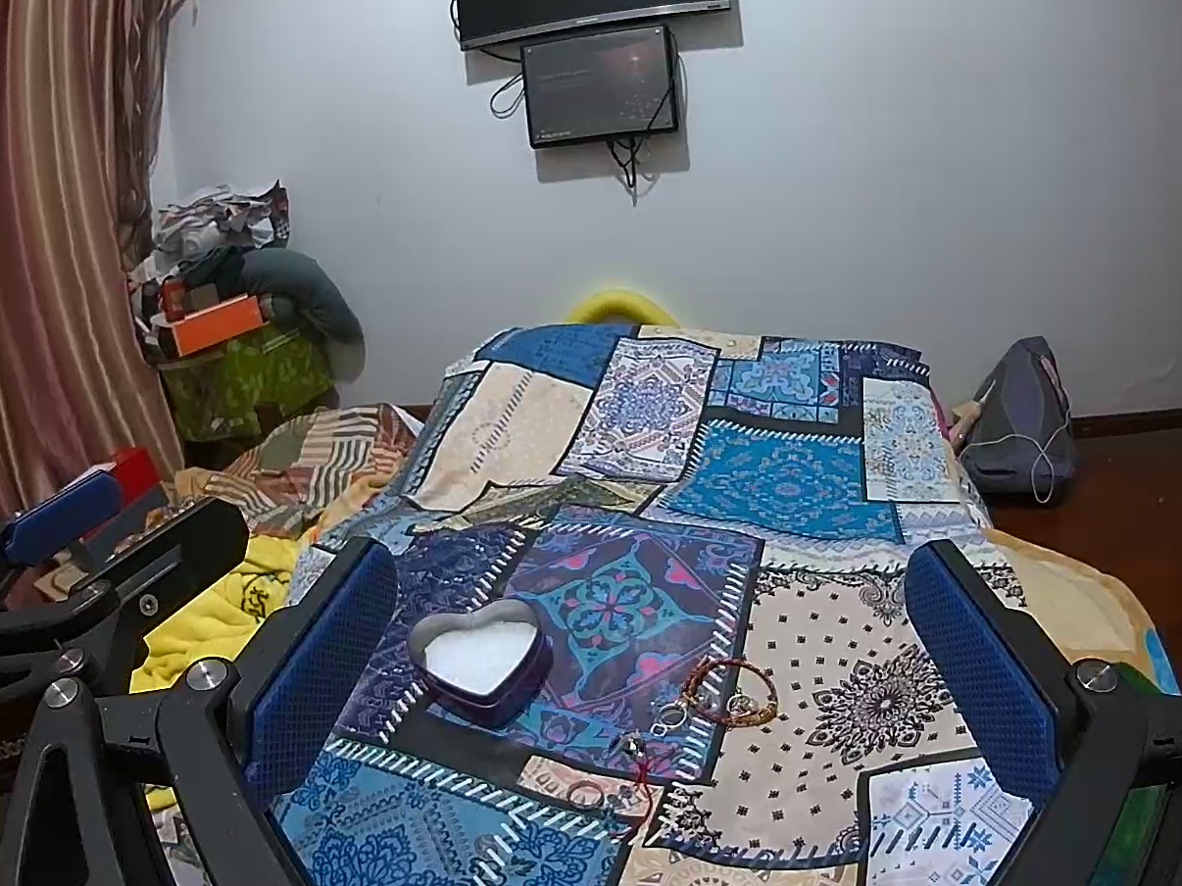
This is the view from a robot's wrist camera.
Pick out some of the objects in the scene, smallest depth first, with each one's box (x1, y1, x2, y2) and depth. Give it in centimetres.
1. yellow cloth: [985, 529, 1158, 684], 34.5 cm
2. heart-shaped box: [408, 598, 553, 728], 38.3 cm
3. yellow cloth: [299, 471, 393, 547], 81.9 cm
4. gray backpack: [960, 336, 1076, 504], 130.6 cm
5. orange box: [159, 294, 264, 358], 133.7 cm
6. small black monitor: [521, 24, 678, 148], 140.5 cm

